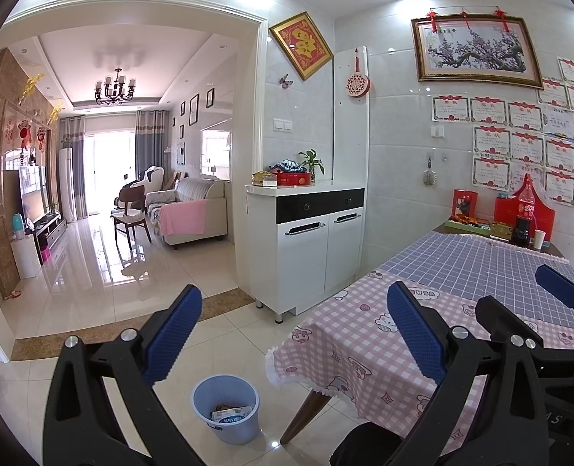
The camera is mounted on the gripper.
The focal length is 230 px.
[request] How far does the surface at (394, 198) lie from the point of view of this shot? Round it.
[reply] 164 centimeters
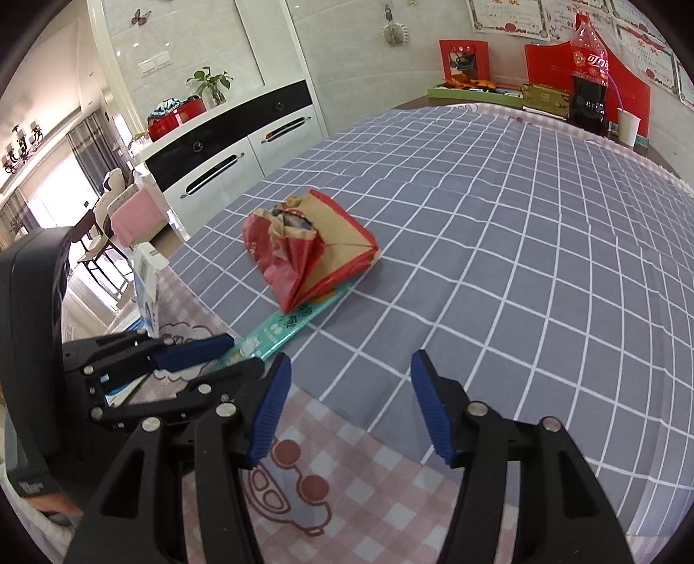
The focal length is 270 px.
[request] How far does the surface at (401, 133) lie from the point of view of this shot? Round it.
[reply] 40 centimeters
